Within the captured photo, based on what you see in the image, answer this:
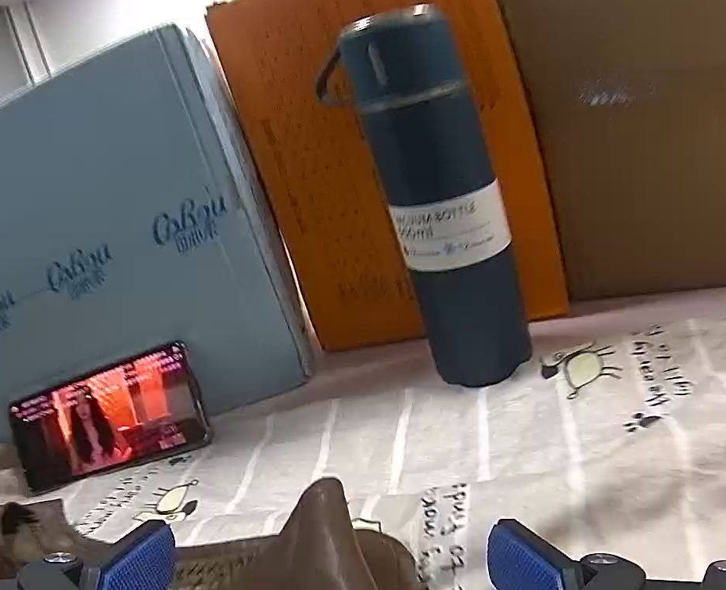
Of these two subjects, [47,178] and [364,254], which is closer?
[47,178]

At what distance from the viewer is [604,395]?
29.5 cm

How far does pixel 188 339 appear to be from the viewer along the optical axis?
1.281 ft

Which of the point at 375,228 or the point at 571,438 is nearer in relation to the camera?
the point at 571,438

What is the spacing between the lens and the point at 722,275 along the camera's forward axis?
1.219 ft

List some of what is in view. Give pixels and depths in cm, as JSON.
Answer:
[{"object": "dark blue vacuum bottle", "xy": [442, 213], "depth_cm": 32.0}, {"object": "phone", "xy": [109, 416], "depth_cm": 37.8}, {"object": "blue foam board", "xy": [19, 260], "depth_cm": 35.7}]

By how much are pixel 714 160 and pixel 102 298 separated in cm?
43.2

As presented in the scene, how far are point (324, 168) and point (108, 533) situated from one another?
0.283 metres

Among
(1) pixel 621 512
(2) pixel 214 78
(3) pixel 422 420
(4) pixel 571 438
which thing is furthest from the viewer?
(2) pixel 214 78

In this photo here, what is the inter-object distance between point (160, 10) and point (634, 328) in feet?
13.239

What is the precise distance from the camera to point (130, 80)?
0.335m

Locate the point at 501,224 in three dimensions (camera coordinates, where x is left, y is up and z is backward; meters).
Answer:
(-0.081, 0.043, -0.334)

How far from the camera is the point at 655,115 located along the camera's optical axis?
34.4cm

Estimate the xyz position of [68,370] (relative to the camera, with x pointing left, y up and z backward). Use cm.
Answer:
(21.5, -5.0, -38.4)

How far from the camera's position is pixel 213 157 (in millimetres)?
358

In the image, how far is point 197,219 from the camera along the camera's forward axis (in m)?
0.368

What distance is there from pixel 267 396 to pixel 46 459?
0.578 feet

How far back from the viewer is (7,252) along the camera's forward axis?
1.160ft
